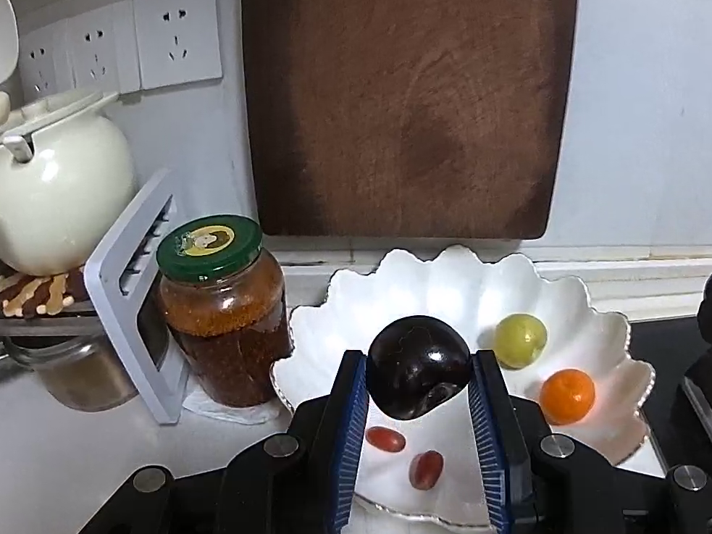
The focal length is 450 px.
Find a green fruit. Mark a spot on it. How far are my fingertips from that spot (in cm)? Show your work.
Where the fingertips would meet: pixel (416, 364), depth ~ 13.1 cm
Green fruit: pixel (521, 337), depth ~ 36.6 cm
Forward = object depth - fingertip depth = 36.6 - 13.1 = 23.5 cm
Right of the fingertips ~ 8.9 cm
Down from the fingertips ~ 4.0 cm
Distance = sqrt(forward**2 + right**2 + down**2) = sqrt(23.5**2 + 8.9**2 + 4.0**2) = 25.4 cm
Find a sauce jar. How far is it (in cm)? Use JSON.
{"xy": [219, 288], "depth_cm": 28.6}
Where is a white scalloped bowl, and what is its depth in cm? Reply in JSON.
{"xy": [453, 288], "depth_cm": 43.8}
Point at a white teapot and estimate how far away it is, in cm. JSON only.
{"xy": [54, 180], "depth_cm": 24.1}
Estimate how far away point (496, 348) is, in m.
0.378
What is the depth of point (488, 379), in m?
0.104
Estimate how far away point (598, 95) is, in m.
0.374
